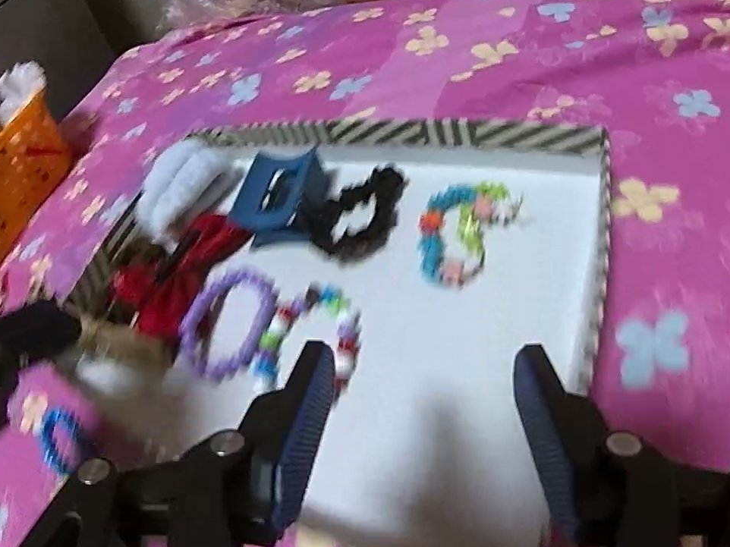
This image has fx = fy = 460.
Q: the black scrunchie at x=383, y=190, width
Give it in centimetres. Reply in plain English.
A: Side to side, the width of the black scrunchie at x=383, y=190 is about 6.2 cm.
